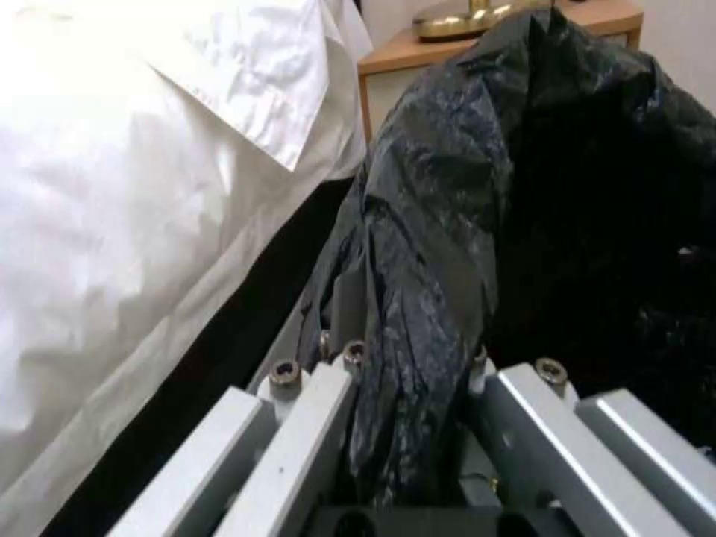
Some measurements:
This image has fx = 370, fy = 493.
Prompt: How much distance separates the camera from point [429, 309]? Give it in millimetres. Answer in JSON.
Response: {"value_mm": 94}

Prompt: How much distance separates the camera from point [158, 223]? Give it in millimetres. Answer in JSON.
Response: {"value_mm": 303}

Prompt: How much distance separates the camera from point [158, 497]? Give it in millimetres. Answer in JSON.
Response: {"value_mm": 64}

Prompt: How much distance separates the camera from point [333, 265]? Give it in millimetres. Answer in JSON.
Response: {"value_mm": 131}

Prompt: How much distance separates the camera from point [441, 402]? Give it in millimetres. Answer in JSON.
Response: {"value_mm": 86}

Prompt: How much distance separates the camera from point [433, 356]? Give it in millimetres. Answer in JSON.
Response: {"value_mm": 89}

